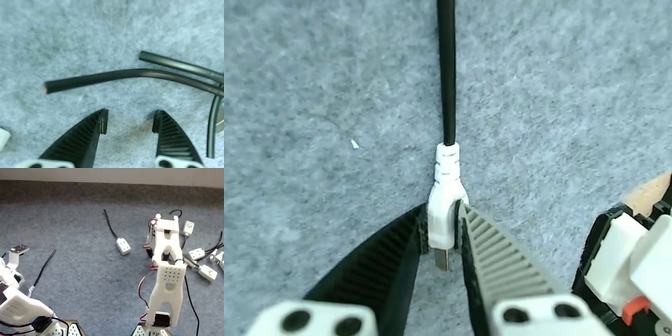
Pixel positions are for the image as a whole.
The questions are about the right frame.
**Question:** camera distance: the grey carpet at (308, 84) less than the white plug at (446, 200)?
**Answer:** yes

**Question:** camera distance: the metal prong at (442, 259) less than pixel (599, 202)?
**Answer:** yes

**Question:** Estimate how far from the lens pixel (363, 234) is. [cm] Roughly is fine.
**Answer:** 13 centimetres

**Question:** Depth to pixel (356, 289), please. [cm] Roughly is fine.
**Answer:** 8 centimetres

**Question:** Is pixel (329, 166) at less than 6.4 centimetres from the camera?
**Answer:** no

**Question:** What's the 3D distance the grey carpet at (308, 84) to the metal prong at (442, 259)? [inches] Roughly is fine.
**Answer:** 3 inches

